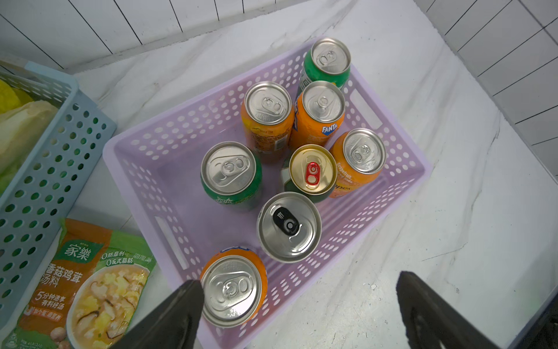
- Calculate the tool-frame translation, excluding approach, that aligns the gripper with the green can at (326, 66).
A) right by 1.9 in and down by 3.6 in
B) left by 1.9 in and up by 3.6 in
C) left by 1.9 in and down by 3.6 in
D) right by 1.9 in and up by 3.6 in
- D) right by 1.9 in and up by 3.6 in
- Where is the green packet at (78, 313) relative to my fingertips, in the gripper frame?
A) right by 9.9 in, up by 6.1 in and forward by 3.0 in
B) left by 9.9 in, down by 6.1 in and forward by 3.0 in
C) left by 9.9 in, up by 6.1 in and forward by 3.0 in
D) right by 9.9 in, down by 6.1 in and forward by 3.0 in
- B) left by 9.9 in, down by 6.1 in and forward by 3.0 in
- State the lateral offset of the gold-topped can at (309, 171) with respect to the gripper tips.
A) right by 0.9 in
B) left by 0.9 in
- A) right by 0.9 in
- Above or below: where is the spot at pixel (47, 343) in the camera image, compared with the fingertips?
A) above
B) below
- B) below
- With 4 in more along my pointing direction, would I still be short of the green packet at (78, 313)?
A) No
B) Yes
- A) No
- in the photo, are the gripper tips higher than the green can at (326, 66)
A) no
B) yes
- A) no
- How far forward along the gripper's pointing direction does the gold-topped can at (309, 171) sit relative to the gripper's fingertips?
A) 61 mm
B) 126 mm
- B) 126 mm
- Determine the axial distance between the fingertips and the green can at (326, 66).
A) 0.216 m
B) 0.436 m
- A) 0.216 m
